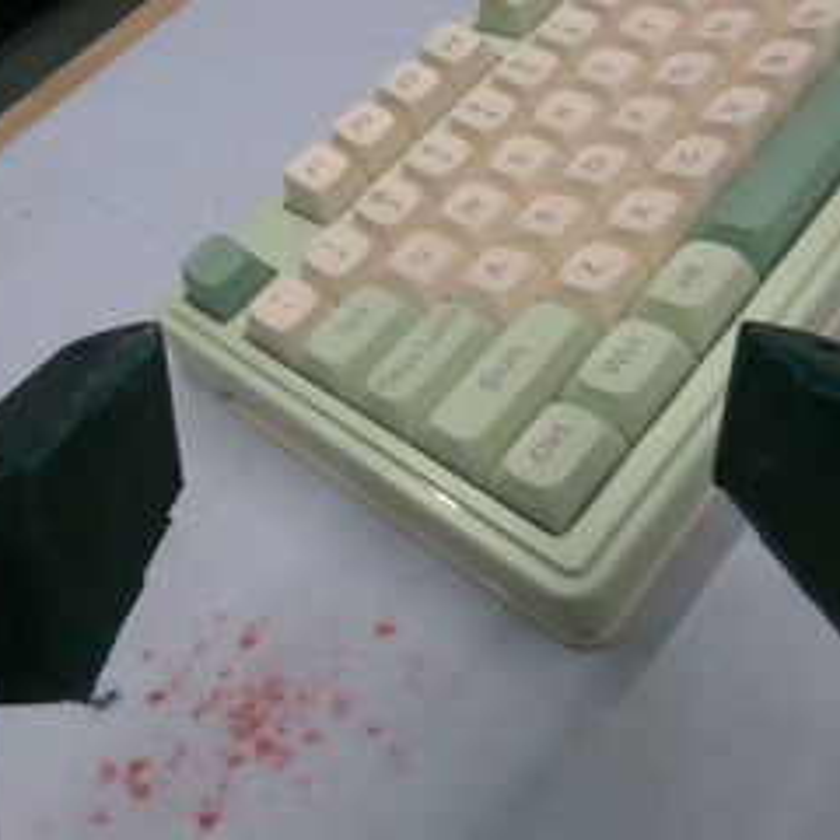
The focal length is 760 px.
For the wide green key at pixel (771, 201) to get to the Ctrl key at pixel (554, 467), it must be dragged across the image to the left.
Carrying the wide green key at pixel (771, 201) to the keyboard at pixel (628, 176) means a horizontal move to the left in the frame.
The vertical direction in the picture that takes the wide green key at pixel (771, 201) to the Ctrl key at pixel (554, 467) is down.
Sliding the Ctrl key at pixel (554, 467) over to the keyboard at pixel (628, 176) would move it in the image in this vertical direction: up.
